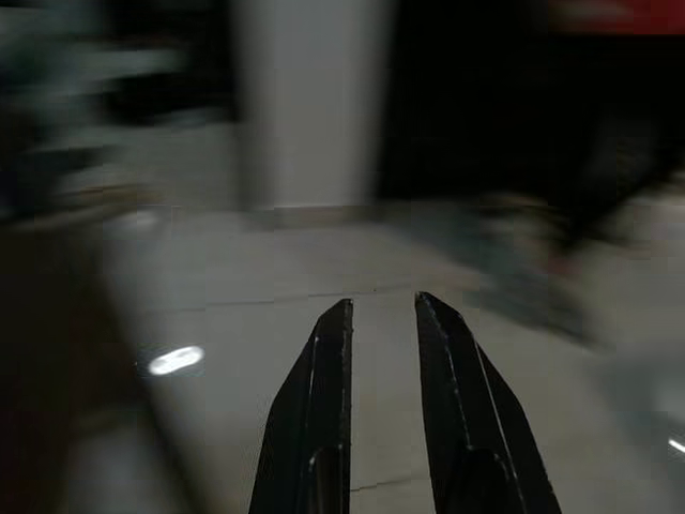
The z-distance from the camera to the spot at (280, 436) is 7 cm.
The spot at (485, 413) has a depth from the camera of 7 cm.
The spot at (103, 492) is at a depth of 84 cm.
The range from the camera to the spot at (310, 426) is 7 cm.
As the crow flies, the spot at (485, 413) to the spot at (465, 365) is 1 cm.
